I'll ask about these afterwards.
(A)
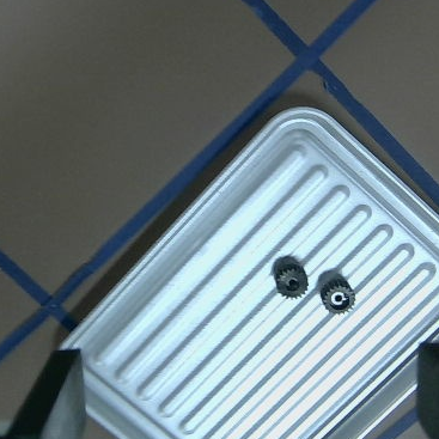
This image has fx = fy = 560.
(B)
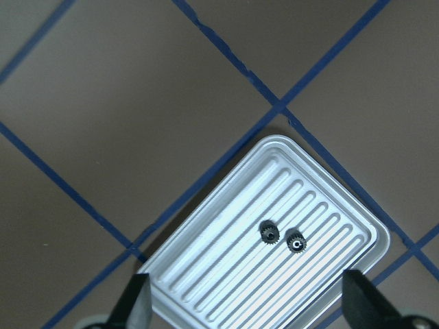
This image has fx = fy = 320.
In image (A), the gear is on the right.
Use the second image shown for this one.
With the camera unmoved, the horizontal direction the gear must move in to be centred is left.
